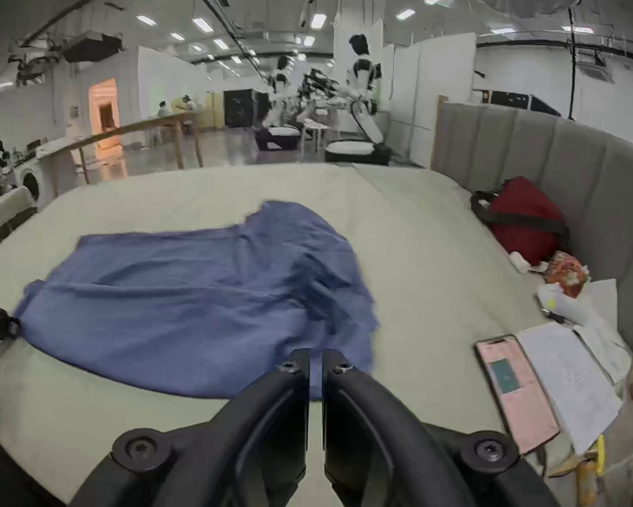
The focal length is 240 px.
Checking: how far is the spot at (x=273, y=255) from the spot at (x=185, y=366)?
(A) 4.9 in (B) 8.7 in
B
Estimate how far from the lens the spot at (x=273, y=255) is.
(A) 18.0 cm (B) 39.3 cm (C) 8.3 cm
B
